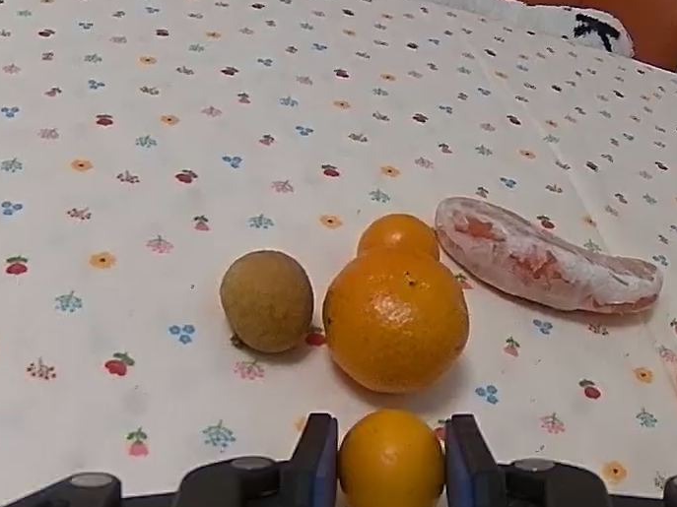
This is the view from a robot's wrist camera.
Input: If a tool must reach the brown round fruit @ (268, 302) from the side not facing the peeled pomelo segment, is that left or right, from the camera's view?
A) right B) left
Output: B
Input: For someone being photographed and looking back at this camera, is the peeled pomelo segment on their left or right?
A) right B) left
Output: B
